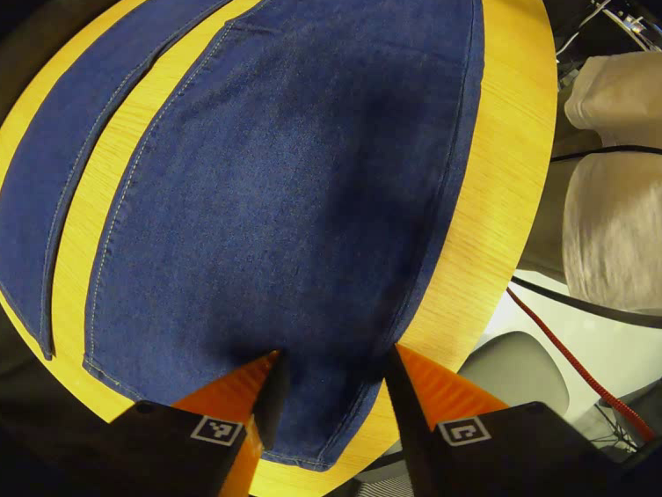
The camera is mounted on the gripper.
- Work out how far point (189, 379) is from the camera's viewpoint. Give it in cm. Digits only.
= 12.5
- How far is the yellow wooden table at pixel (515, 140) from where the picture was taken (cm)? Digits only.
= 12.3
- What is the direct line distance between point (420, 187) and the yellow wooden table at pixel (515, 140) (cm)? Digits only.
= 7.3
